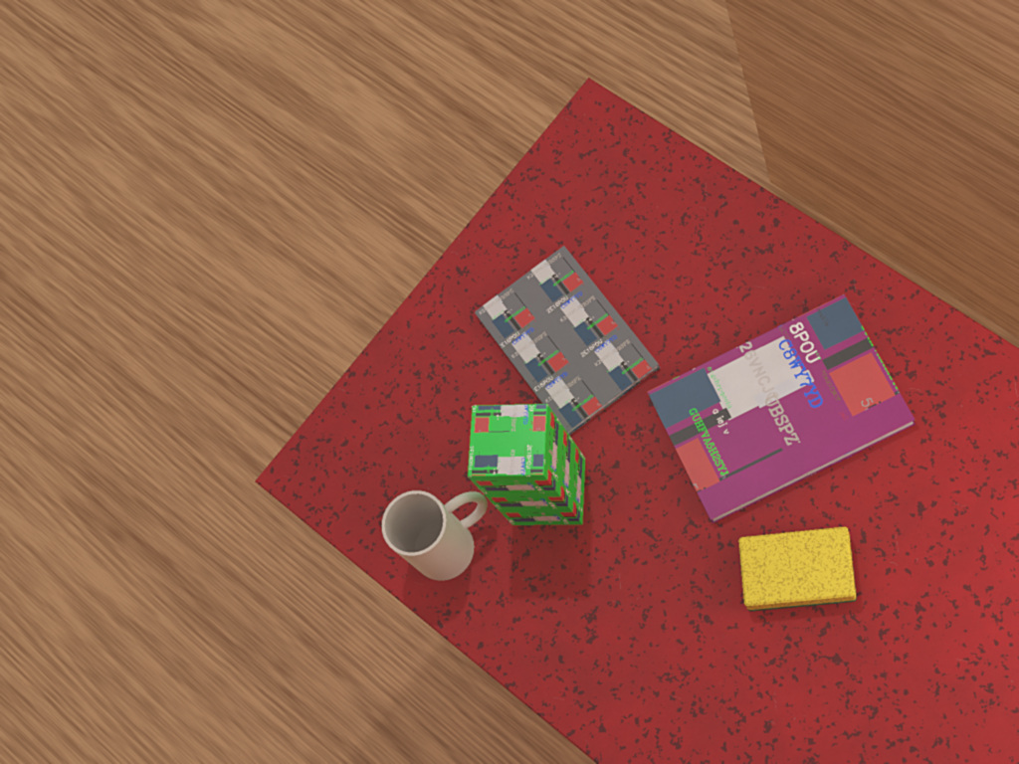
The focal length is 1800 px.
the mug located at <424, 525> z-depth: 1.89 meters
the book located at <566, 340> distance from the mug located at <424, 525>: 0.25 meters
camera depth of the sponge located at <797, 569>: 1.76 meters
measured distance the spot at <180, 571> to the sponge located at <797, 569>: 1.23 meters
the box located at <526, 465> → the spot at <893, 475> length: 0.38 meters
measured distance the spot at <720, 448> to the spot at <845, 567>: 0.18 meters
